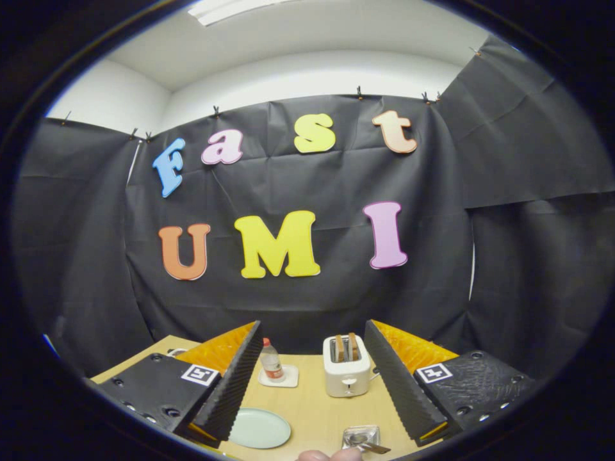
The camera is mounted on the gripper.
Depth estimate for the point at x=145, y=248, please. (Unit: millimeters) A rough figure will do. 908
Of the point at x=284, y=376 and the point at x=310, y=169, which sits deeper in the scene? point at x=310, y=169
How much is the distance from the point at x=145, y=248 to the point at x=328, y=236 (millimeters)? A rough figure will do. 1027
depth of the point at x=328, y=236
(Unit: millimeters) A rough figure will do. 852
